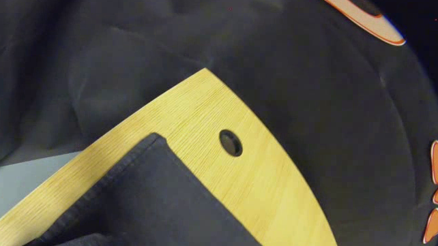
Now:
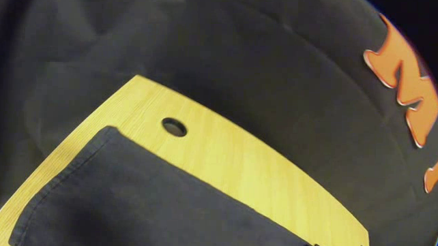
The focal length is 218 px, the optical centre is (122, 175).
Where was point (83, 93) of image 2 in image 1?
[139, 68]
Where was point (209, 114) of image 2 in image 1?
[267, 137]
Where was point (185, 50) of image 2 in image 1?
[267, 56]
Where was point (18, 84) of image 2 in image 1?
[68, 43]
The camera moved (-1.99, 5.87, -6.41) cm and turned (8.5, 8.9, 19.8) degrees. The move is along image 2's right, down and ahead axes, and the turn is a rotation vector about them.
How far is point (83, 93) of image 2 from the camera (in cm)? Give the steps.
Match in image 1: (139, 68)
Lens distortion: too large to triangulate
Depth ≈ 66.9 cm
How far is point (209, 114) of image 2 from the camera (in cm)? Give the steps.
Match in image 1: (267, 137)
Lens distortion: too large to triangulate
Depth ≈ 50.0 cm
